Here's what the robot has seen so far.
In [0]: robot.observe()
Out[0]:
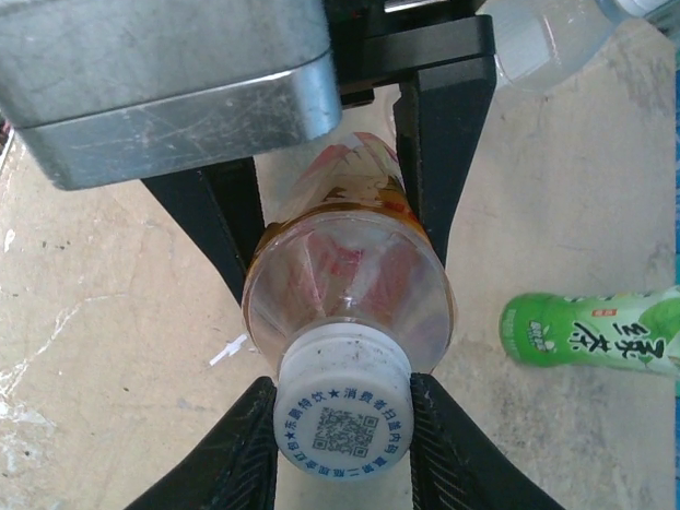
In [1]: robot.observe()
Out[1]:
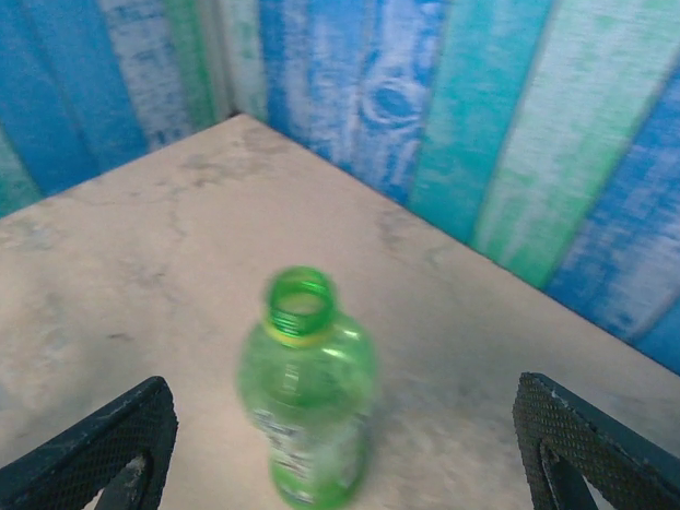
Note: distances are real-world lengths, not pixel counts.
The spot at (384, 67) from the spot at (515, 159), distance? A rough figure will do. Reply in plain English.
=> Somewhere around 177 millimeters.
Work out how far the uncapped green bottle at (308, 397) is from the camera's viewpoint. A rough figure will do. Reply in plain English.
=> It's about 177 millimeters away.
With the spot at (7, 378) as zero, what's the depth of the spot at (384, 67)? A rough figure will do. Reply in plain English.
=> About 103 millimeters further away.
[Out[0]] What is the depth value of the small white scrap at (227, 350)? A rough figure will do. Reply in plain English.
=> The small white scrap at (227, 350) sits about 283 millimeters away.
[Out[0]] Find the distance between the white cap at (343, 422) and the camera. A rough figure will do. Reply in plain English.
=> Roughly 87 millimeters.
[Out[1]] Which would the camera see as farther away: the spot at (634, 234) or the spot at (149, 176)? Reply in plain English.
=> It's the spot at (149, 176).
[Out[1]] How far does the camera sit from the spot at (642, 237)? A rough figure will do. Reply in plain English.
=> Approximately 364 millimeters.
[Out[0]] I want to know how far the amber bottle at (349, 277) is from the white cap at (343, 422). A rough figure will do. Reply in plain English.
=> Roughly 37 millimeters.
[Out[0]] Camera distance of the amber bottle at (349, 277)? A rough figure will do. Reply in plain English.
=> About 111 millimeters from the camera.
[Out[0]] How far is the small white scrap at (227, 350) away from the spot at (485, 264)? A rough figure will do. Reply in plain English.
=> Looks like 248 millimeters.
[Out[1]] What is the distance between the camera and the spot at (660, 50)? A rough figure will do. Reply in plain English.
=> It's 296 millimeters away.
